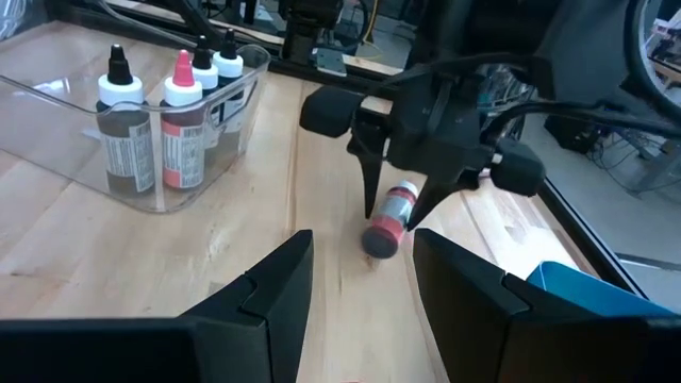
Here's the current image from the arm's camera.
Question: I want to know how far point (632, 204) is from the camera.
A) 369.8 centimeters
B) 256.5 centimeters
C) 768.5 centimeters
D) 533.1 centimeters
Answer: B) 256.5 centimeters

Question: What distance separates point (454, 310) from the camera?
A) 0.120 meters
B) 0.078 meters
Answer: B) 0.078 meters

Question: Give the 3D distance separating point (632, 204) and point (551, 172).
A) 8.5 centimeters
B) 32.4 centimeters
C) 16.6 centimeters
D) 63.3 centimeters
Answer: D) 63.3 centimeters

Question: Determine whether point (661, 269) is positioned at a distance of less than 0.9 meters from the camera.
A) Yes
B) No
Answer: B) No

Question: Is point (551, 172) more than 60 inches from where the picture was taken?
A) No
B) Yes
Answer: B) Yes

